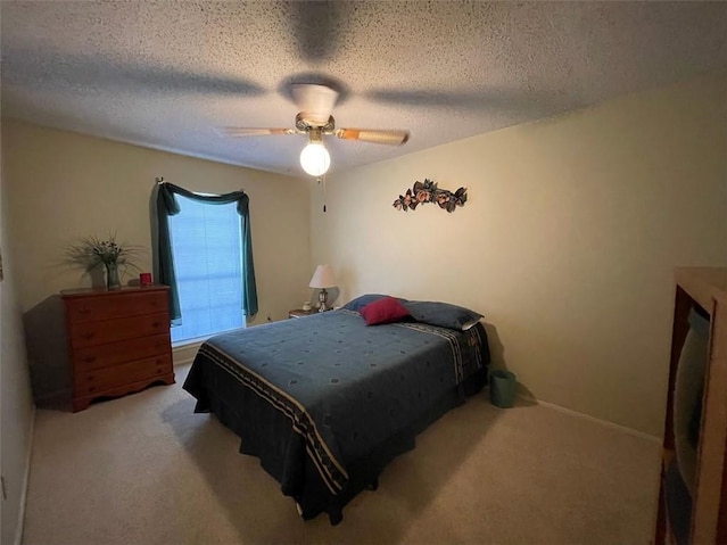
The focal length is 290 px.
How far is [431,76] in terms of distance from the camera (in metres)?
1.69

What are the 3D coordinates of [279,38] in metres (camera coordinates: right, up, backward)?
(-0.39, 1.09, -1.37)

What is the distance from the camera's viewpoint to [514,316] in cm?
253

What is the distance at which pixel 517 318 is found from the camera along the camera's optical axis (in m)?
2.52

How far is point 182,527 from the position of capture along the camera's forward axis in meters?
1.39

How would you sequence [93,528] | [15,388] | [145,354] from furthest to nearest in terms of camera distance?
[145,354] > [15,388] > [93,528]

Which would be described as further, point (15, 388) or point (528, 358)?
point (528, 358)

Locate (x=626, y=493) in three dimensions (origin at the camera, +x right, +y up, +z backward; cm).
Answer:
(140, -118, -156)

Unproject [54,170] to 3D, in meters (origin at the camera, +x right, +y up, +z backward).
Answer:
(-2.63, 0.87, -2.51)

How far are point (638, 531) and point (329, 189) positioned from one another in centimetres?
402

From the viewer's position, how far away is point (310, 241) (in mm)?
4447

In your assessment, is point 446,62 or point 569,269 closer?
point 446,62

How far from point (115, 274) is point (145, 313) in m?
0.42

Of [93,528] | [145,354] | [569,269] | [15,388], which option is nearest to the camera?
[93,528]

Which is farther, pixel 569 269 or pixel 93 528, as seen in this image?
pixel 569 269

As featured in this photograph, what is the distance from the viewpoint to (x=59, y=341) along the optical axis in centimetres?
258

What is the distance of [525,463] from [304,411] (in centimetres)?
141

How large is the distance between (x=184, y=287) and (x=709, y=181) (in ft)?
14.4

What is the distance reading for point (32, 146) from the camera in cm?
241

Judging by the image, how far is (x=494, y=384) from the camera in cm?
242

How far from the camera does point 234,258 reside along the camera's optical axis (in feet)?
12.2

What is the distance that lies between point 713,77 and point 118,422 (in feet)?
14.6

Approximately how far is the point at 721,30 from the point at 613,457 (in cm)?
230
